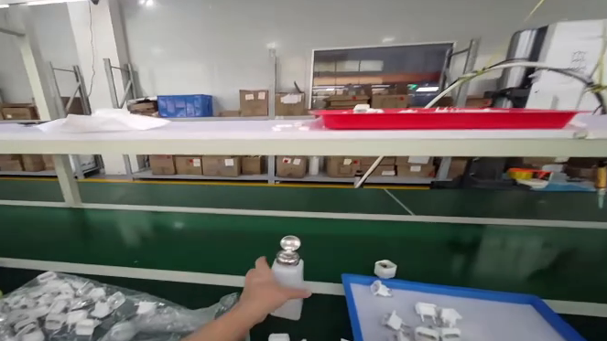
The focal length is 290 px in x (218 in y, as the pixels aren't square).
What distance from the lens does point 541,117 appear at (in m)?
0.579

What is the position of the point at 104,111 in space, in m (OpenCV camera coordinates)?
(-0.453, -0.181, 0.576)

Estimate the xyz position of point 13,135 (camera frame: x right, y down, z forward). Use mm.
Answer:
(-649, -107, 521)

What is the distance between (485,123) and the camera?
586 millimetres

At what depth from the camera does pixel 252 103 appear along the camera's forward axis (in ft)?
10.328

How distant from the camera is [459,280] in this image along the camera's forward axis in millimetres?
2075

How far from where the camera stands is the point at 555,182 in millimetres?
1783

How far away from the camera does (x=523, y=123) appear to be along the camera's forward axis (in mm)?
581

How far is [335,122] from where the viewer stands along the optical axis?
579mm

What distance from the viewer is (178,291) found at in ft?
2.598

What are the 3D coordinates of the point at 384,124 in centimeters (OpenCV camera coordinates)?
(14.5, -11.4, 58.9)

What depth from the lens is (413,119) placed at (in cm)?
58.9
